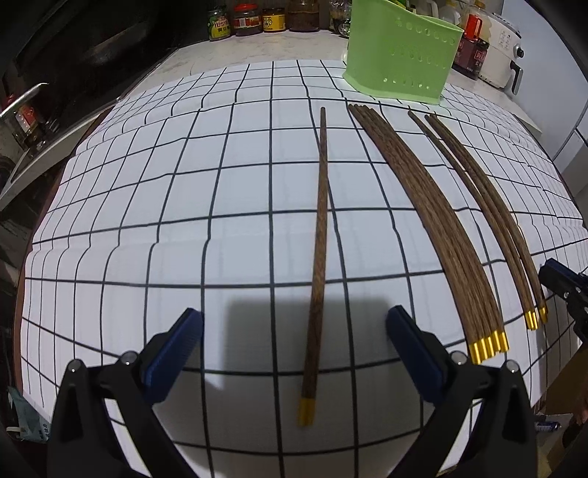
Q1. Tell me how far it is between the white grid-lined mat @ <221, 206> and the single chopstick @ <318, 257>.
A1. That's roughly 7.3 centimetres.

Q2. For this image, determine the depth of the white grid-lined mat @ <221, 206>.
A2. Maybe 14.4 centimetres.

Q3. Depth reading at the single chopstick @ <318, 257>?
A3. That's 12.7 centimetres.

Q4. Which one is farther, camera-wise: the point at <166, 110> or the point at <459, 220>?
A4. It would be the point at <166, 110>.

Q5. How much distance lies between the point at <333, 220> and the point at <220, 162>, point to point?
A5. Roughly 9.9 centimetres.

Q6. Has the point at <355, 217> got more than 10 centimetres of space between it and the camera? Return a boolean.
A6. true

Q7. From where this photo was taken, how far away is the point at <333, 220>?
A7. Approximately 13.9 centimetres.

